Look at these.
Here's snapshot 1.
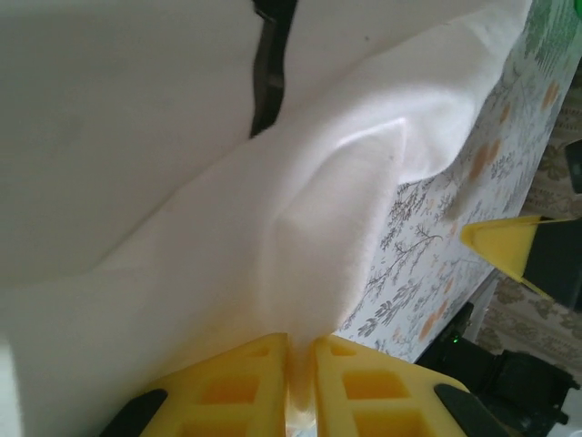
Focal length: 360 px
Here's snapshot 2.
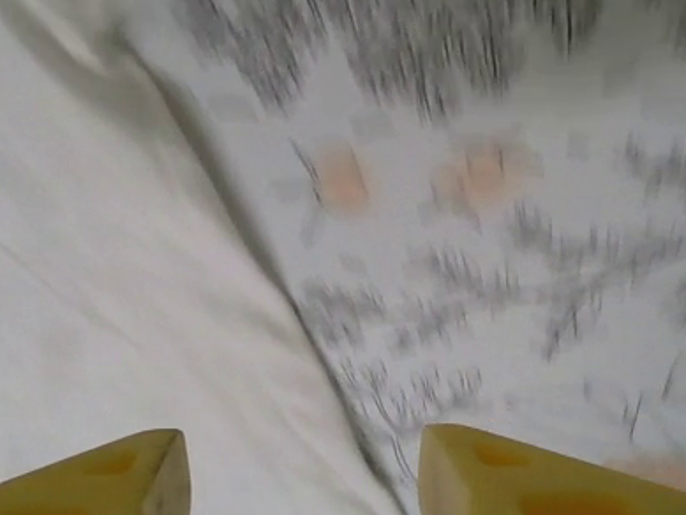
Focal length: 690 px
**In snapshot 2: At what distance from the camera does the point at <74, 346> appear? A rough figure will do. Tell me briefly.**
About 196 mm from the camera.

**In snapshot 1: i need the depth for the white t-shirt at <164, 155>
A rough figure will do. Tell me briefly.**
I'd say 99 mm.

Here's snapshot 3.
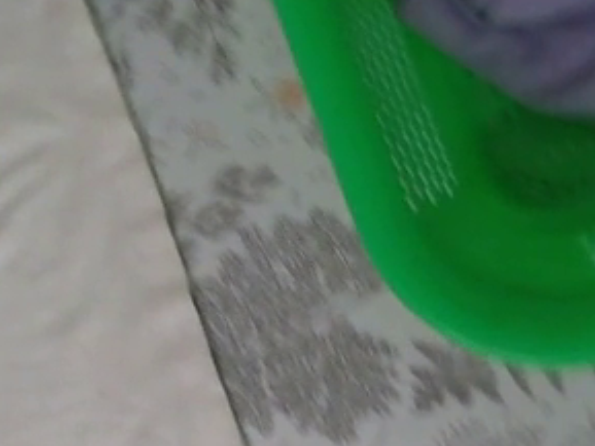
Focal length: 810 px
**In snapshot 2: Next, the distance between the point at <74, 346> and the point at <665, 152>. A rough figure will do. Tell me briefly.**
It comes to 158 mm.

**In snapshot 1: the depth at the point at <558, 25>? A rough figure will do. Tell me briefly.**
I'd say 358 mm.

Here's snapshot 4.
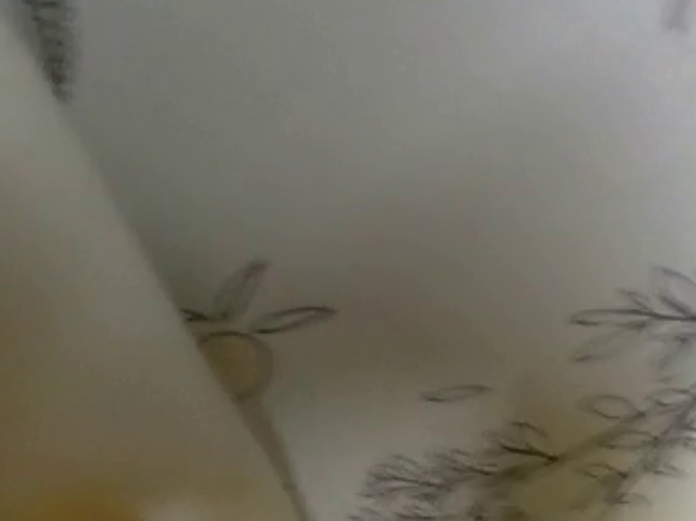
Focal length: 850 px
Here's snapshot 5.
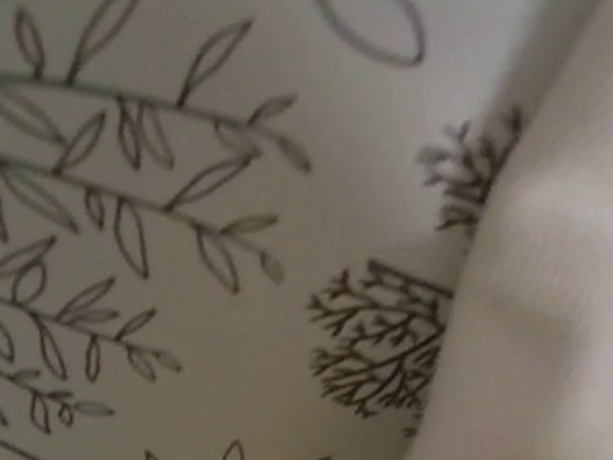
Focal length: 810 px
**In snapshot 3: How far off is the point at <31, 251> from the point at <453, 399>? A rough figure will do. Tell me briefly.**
It comes to 214 mm.

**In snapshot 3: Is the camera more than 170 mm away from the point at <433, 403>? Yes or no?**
yes

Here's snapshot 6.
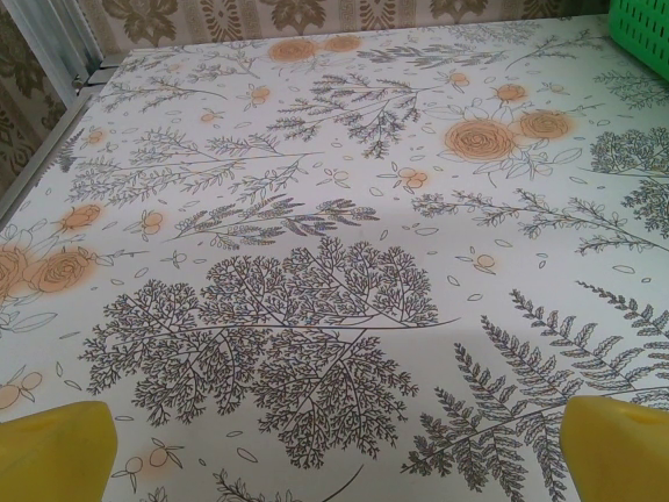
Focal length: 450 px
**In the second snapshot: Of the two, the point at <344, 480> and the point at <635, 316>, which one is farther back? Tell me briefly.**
It would be the point at <344, 480>.

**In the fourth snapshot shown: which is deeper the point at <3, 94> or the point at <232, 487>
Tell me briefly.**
That would be the point at <232, 487>.

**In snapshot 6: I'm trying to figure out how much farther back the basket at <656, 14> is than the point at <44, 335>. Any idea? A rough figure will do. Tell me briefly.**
73 mm, approximately.

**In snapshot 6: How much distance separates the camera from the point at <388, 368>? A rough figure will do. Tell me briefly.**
Somewhere near 179 mm.

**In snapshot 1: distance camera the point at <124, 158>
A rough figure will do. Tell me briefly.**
Close to 91 mm.

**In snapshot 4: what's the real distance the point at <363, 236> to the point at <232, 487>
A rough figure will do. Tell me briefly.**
Around 30 mm, point to point.

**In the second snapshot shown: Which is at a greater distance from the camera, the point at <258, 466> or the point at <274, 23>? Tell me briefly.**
It would be the point at <258, 466>.

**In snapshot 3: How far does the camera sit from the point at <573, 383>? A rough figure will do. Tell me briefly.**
It's roughly 337 mm from the lens.

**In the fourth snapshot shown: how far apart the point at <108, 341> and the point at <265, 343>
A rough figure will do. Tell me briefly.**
Looks like 14 mm.

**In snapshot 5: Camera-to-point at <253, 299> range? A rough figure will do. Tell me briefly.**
Around 67 mm.

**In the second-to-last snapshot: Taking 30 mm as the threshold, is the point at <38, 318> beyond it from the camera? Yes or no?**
yes

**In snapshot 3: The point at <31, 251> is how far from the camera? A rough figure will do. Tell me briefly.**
Its depth is about 394 mm.

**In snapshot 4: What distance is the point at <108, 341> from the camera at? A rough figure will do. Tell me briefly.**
That's 72 mm.

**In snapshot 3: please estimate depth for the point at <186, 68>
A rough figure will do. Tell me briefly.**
Estimated at 370 mm.

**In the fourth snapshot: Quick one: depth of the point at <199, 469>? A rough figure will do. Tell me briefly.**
It's 80 mm away.

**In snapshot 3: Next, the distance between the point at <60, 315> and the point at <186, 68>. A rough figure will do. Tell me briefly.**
Best guess: 134 mm.

